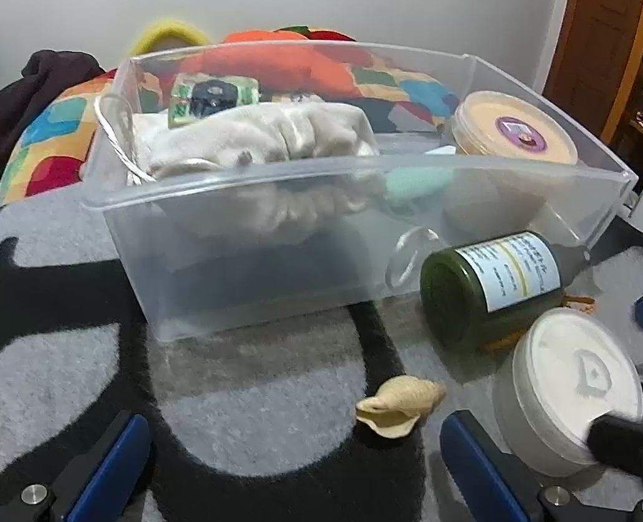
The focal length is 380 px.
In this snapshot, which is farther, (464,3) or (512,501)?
(464,3)

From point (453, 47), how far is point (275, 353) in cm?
219.7

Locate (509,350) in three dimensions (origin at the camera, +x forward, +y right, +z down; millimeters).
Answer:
(155, 85, 38)

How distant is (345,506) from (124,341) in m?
0.104

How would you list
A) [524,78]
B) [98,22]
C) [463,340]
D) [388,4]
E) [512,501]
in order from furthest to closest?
[524,78], [388,4], [98,22], [463,340], [512,501]

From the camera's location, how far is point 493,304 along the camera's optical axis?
4.96 inches

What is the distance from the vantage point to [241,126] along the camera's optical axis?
0.373ft

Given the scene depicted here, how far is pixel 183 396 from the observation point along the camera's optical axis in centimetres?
12.3

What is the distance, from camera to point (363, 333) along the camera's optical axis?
0.154 metres

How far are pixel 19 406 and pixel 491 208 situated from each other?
20.3 cm

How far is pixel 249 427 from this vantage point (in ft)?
0.389

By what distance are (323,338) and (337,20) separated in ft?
6.039

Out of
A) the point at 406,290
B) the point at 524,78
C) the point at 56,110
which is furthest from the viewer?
the point at 524,78

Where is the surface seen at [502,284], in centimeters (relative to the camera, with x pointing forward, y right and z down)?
(12.8, 6.6, 0.7)

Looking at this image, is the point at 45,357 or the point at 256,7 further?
the point at 256,7

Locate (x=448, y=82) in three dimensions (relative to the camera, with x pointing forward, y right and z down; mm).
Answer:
(269, 101, -143)

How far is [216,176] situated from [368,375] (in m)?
0.090

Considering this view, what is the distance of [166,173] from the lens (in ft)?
0.363

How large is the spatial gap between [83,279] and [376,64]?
0.225 metres

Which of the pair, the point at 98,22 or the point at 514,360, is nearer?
the point at 514,360

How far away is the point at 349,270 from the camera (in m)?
0.147

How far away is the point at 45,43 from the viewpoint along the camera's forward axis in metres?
1.126

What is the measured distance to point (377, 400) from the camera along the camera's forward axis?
0.118m
